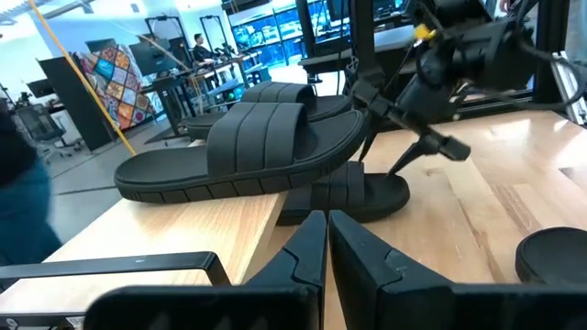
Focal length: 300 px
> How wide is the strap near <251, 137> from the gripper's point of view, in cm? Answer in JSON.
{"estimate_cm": 7.5}
